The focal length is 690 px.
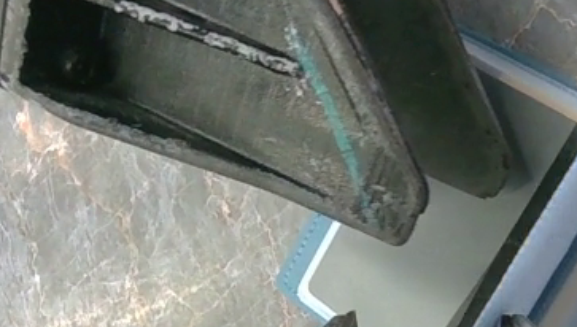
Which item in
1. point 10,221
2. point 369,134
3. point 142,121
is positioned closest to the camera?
point 369,134

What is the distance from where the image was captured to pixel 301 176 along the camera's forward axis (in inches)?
5.26

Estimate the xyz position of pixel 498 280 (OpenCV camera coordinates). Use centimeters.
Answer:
(5.7, 3.2, 18.0)

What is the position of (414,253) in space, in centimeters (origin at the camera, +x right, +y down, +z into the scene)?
(3.7, 2.6, 19.7)

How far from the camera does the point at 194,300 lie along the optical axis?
262 mm

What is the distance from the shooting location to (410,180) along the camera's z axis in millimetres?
124

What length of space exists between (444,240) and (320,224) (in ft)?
0.15

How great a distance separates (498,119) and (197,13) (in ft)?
0.30

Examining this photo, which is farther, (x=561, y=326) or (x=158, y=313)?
(x=158, y=313)

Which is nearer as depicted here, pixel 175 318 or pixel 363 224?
pixel 363 224

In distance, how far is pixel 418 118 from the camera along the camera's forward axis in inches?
7.14

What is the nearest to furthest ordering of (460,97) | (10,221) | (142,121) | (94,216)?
(142,121) → (460,97) → (94,216) → (10,221)

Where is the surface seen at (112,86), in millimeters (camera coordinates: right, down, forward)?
(-34, -15, 150)

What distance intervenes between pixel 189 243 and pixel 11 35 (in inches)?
5.45

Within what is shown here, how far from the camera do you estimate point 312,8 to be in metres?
0.13

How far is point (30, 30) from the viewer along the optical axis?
0.14m

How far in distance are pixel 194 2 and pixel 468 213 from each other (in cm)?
9.5

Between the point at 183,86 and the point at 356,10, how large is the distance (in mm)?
64

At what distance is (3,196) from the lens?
337 millimetres

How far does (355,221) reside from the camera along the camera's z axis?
0.426 ft

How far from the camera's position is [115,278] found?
288 millimetres

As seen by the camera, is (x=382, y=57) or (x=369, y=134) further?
(x=382, y=57)
